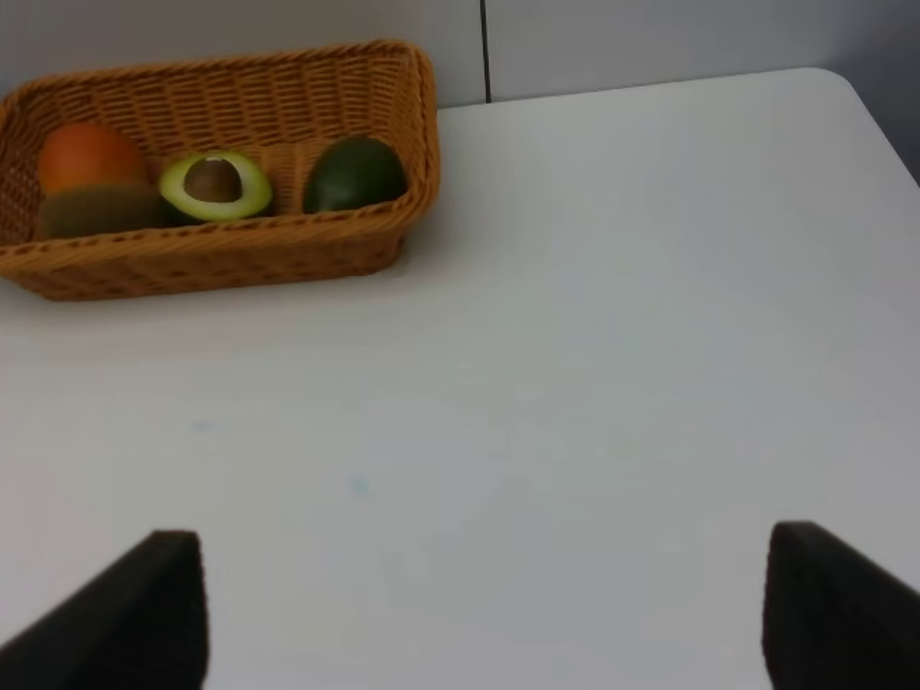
<question>Quick one: fingertip distance to the tan basket at pixel <217, 252>?
A. 186 mm B. 89 mm C. 391 mm D. 42 mm</question>
<answer>C</answer>
